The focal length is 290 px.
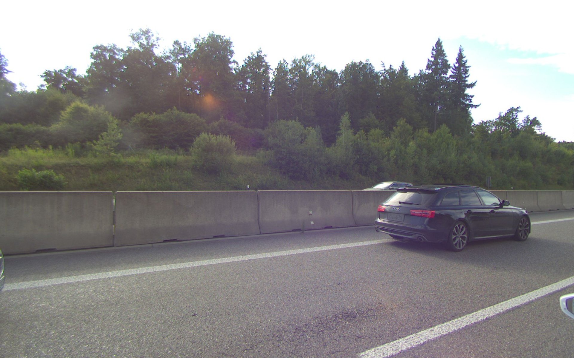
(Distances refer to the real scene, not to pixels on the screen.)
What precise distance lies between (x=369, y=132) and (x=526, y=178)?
1537 inches

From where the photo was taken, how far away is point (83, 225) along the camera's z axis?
6307 millimetres

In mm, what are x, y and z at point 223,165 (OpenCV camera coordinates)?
(-6687, -1542, 29758)

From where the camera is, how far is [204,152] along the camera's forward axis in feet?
97.1

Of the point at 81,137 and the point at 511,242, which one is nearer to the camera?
the point at 511,242

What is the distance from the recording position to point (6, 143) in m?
28.9

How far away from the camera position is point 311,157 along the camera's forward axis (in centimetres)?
3654

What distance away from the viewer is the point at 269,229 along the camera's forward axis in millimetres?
8305

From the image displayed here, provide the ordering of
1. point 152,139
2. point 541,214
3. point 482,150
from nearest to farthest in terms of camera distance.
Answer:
1. point 541,214
2. point 152,139
3. point 482,150

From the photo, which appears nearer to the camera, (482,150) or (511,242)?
(511,242)

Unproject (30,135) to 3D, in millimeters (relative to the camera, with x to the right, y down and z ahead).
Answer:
(-26863, -4562, 30537)

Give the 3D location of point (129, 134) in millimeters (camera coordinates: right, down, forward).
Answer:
(-19123, -5381, 35268)

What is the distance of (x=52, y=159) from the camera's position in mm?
25020

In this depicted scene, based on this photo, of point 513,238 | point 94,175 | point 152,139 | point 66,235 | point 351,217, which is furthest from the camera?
point 152,139

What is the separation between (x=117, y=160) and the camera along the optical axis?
26708 mm

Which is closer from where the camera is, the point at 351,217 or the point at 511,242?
the point at 511,242

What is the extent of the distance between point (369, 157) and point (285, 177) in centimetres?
1403

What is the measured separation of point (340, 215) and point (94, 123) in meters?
33.1

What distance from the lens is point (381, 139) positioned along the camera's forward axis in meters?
54.2

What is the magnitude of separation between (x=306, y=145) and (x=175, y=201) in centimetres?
2807

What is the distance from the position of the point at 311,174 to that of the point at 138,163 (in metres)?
18.7

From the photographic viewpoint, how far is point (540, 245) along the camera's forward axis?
23.7ft

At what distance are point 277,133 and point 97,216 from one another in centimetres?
3061
